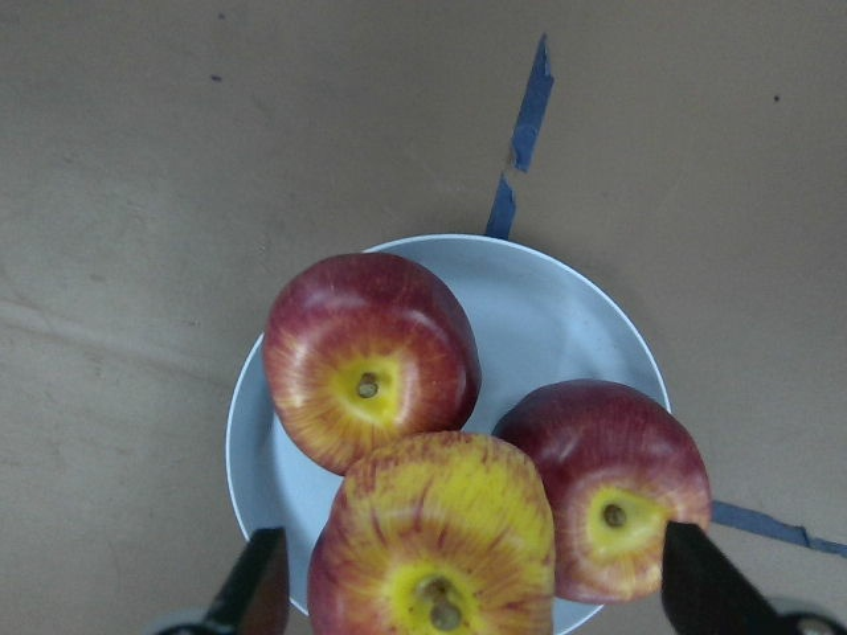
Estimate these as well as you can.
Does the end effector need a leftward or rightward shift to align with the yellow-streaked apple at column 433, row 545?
Left, that's it.
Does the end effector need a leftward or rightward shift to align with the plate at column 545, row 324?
Right, that's it.
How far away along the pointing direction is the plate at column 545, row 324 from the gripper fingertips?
Around 0.10m forward.
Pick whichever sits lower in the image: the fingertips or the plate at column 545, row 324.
The fingertips are lower in the image.
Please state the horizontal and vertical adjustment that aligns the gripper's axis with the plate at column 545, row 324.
You'd move 0.04m right and 0.05m up.
